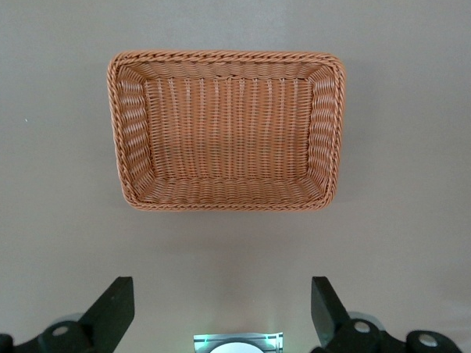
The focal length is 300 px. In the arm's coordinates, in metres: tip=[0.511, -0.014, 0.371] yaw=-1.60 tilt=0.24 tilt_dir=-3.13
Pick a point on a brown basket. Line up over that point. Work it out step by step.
Brown basket: at (219, 130)
Going straight down, the gripper lands at: (233, 134)
Offset right in the image ≈ -0.022 m
Offset up in the image ≈ 0.008 m
Image right, in the arm's axes = (cos(yaw), sin(yaw)) = (cos(-1.60), sin(-1.60)) = (-0.029, -1.000)
Image up, in the arm's axes = (-sin(yaw), cos(yaw)) = (1.000, -0.029)
Move = offset right · image right + offset up · image up = -0.022 · (-0.029, -1.000) + 0.008 · (1.000, -0.029) = (0.009, 0.022) m
Goal = tip + move = (0.511, -0.014) + (0.009, 0.022) = (0.520, 0.008) m
Length of the move = √(0.009² + 0.022²) = 0.024 m
Lined up already (within 0.02 m)? 0.024 ≥ 0.02, so no
